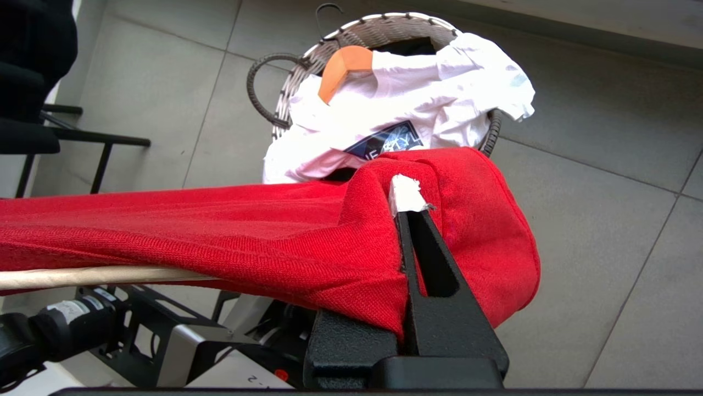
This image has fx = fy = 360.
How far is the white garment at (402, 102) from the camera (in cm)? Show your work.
Physical size ≈ 39.2 cm
Endpoints: (291, 125), (527, 78)
Apparent size = √((527 − 291)² + (125 − 78)²) = 241 px
Depth = focal length × physical size ÷ apparent size = 360 × 39.2 ÷ 241 = 58.6 cm
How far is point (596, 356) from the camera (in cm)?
76.6
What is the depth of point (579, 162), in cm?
78.1
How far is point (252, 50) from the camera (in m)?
1.088
